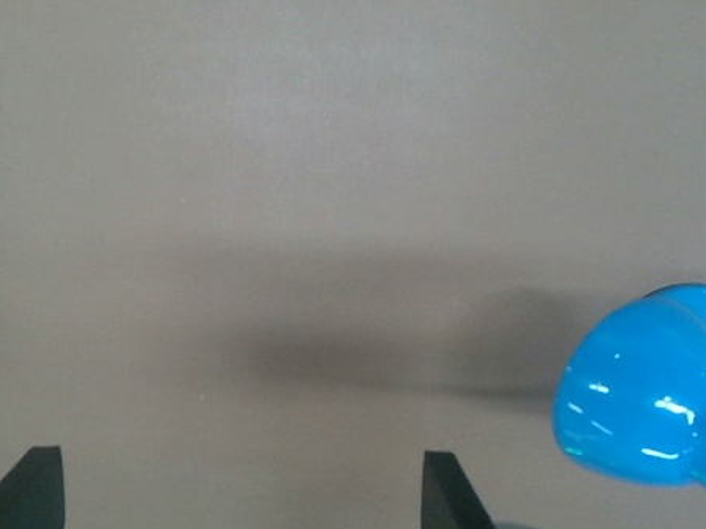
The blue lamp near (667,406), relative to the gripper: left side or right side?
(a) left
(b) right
(b)
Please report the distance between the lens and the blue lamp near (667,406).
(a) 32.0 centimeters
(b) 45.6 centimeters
(a)
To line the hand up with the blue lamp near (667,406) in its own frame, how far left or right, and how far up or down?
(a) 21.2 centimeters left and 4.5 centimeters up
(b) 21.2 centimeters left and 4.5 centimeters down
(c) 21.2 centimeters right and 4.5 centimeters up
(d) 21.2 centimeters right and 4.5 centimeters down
(d)
